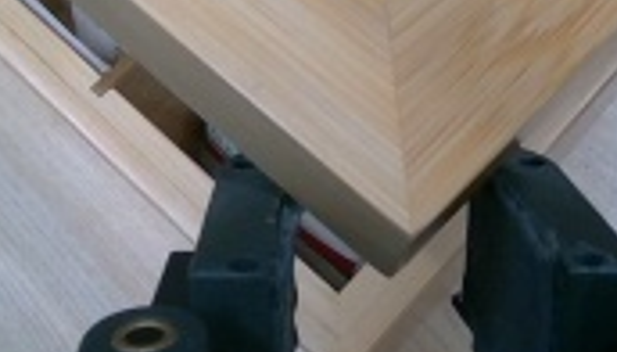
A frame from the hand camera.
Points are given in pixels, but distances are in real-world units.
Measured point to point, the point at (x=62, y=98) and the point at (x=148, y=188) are 0.028 meters apart.
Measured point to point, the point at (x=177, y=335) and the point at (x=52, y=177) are 0.186 meters apart.
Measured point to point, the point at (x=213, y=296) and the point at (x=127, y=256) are 0.166 meters apart.
